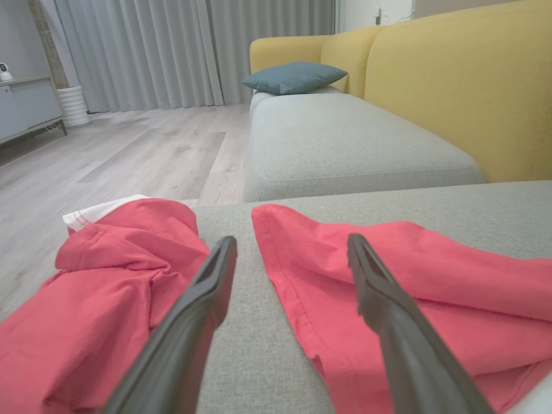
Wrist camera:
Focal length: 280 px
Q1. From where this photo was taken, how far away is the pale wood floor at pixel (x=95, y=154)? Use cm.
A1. I'd say 202.6 centimeters.

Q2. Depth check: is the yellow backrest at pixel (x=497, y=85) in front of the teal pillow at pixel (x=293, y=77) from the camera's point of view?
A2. yes

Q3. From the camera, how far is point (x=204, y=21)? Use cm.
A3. About 322.0 centimeters from the camera.

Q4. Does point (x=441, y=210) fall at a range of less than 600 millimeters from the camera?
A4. yes

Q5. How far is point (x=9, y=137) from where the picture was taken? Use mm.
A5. 2016 millimeters from the camera.

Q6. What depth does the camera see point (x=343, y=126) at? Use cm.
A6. 83.1 centimeters, roughly.

